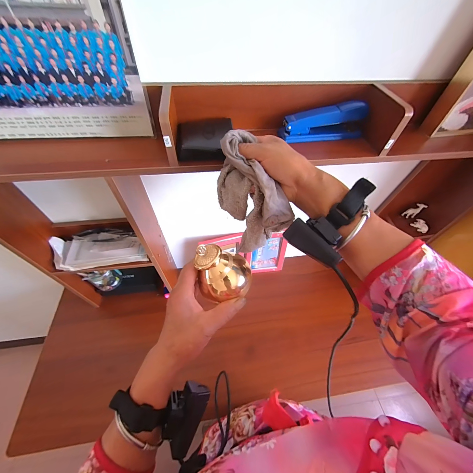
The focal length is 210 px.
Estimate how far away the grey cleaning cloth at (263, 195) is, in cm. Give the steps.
Endpoints: (221, 138), (270, 236)
True size ≈ 16.0 cm
Apparent size = √((270 − 221)² + (236 − 138)²) = 110 px
Distance = focal length × true size ÷ apparent size = 210 × 16.0 ÷ 110 = 30.5 cm
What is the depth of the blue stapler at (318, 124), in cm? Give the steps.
Endpoints: (282, 124), (366, 116)
True size ≈ 15.1 cm
Apparent size = √((366 − 282)² + (124 − 116)²) = 84 px
Distance = focal length × true size ÷ apparent size = 210 × 15.1 ÷ 84 = 37.8 cm
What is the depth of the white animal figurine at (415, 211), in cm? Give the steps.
Endpoints: (404, 217), (424, 203)
True size ≈ 7.5 cm
Apparent size = √((424 − 404)² + (217 − 203)²) = 24 px
Distance = focal length × true size ÷ apparent size = 210 × 7.5 ÷ 24 = 65.6 cm
